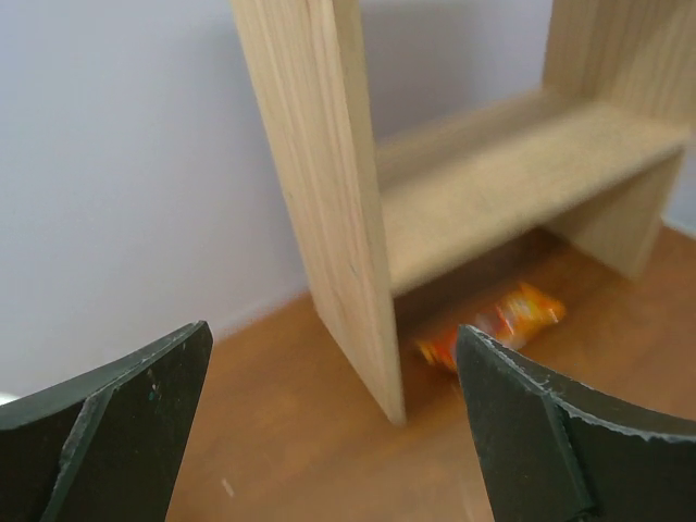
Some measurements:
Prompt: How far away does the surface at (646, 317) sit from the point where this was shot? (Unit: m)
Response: Estimated at 0.526 m.

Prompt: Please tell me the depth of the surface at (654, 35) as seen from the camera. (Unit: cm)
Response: That's 43.1 cm.

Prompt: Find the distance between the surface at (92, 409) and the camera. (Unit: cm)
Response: It's roughly 8.1 cm from the lens.

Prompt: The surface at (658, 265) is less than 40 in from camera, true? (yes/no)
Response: Yes

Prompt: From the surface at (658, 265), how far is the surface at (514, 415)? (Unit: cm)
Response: Looks like 62.5 cm.

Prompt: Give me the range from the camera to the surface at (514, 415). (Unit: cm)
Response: It's about 9.6 cm away.

